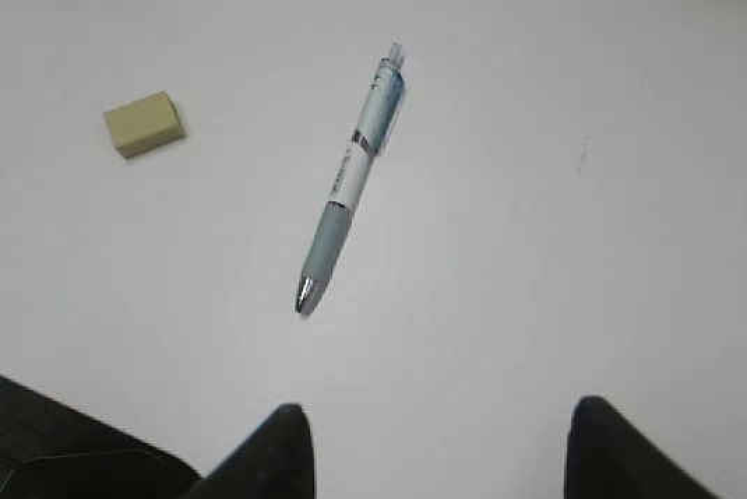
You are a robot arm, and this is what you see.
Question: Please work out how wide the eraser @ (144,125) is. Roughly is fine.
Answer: 2 cm

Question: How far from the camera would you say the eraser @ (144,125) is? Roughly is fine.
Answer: 33 cm

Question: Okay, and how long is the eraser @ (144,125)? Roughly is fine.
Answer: 3 cm

